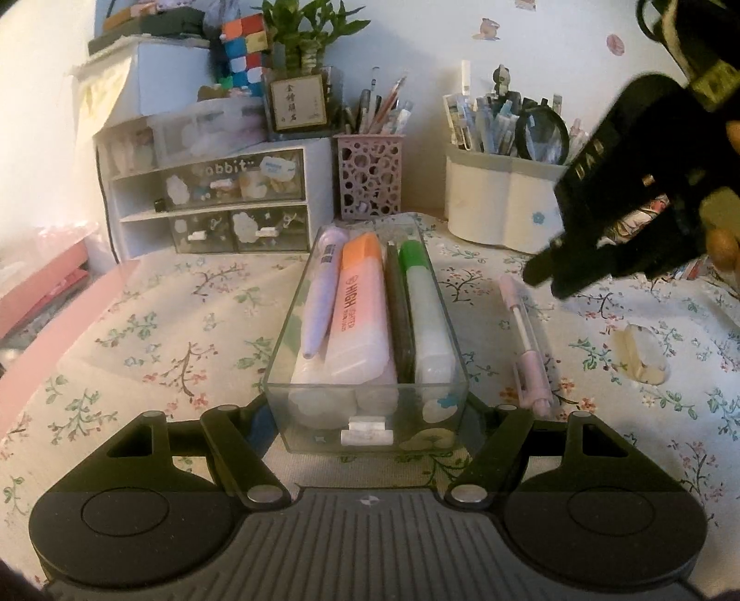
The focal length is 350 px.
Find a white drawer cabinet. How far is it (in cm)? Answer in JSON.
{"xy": [208, 204], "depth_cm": 27.7}
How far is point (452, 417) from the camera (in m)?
0.121
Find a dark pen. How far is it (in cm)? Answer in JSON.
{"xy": [399, 305], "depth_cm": 15.8}
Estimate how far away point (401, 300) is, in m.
0.162
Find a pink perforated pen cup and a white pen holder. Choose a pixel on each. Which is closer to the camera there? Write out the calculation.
Pink perforated pen cup: pixel (367, 178), depth ≈ 35.1 cm
White pen holder: pixel (499, 204), depth ≈ 28.1 cm
Compare the depths: 28.1 < 35.1
Closer: white pen holder
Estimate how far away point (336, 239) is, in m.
0.212
